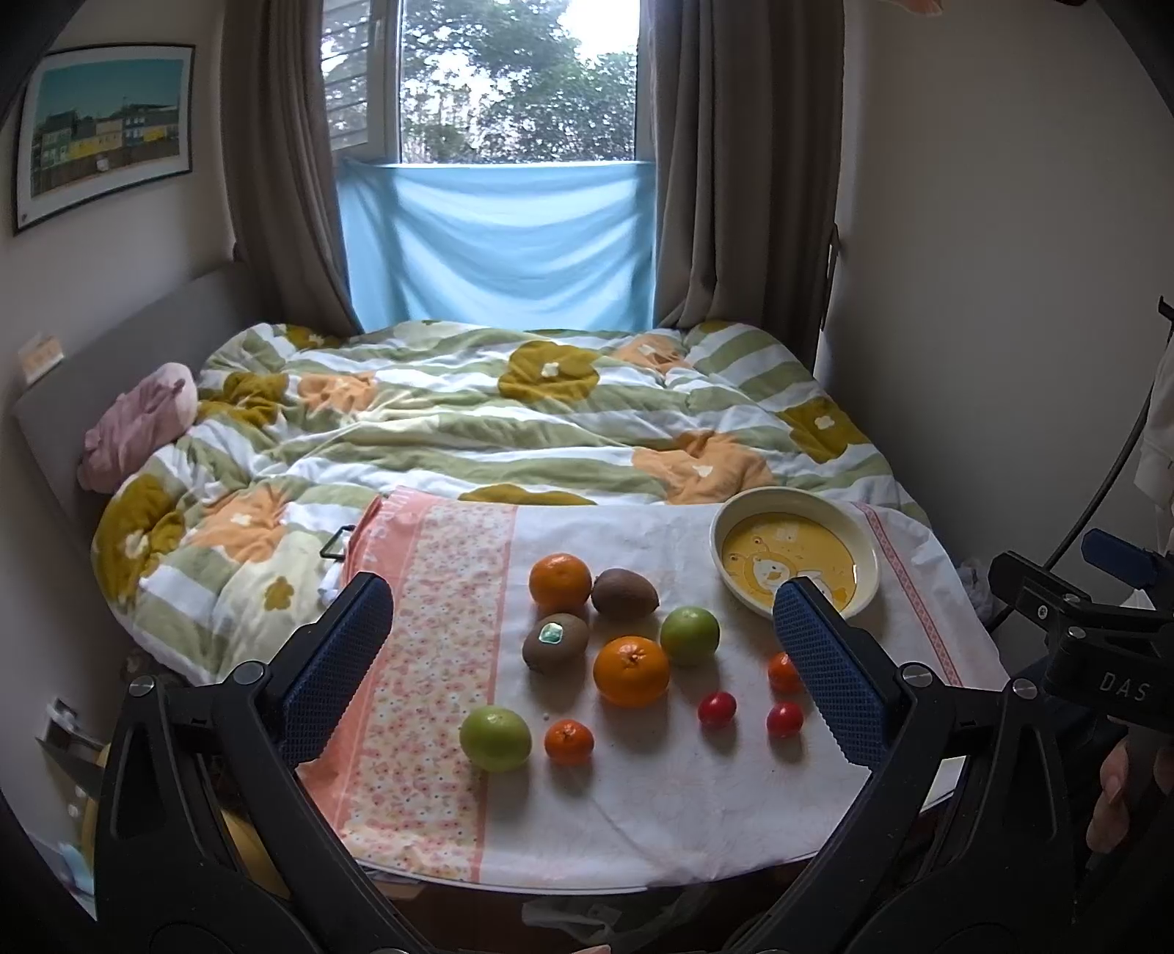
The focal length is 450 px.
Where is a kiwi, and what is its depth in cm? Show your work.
Position in the image: (621, 594)
Opposite edges: (593, 585), (657, 607)
Size in the image = sqrt((657 - 593)^2 + (607 - 585)^2) = 68 px
Physical size: about 6.1 cm
Distance = focal length * physical size / size in the image = 450 * 6.1 / 68 = 40.4 cm
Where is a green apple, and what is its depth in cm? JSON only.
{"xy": [495, 737], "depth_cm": 26.1}
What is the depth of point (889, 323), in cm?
103.8
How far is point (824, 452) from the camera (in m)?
0.902
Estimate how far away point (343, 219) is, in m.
1.320
